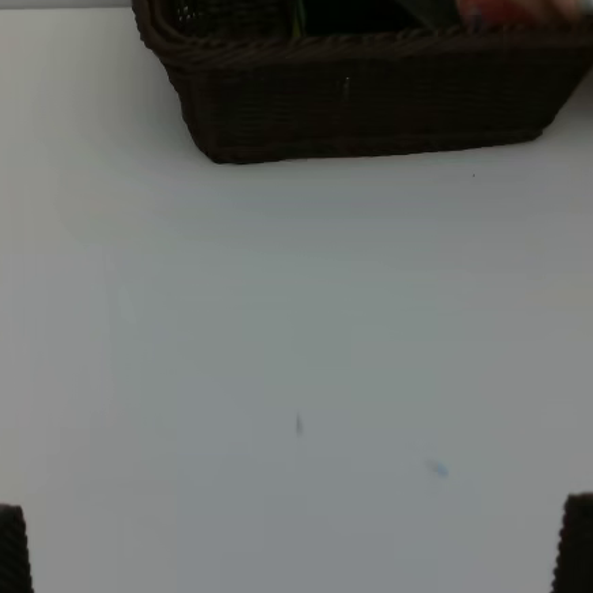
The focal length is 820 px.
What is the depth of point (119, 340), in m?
0.45
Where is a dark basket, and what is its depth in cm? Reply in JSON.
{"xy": [373, 95], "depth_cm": 49.1}
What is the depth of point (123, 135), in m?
0.55
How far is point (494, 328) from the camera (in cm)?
47.6
